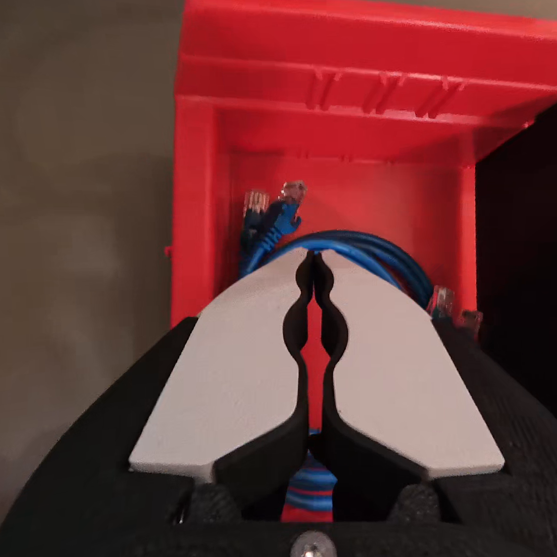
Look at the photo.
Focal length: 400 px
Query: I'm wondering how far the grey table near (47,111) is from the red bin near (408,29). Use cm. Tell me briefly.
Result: Approximately 17.9 cm.
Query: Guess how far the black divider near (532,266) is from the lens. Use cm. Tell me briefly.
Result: The depth is 16.1 cm.
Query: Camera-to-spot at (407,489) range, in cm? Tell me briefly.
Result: Somewhere near 5.9 cm.
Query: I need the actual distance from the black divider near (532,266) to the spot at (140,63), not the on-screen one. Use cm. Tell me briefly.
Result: Roughly 21.3 cm.
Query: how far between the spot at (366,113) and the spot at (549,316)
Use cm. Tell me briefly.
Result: Roughly 11.2 cm.
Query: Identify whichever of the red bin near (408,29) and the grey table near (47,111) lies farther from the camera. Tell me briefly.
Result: I'd go with the grey table.
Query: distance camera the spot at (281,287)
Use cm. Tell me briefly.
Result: The spot at (281,287) sits about 10.7 cm away.
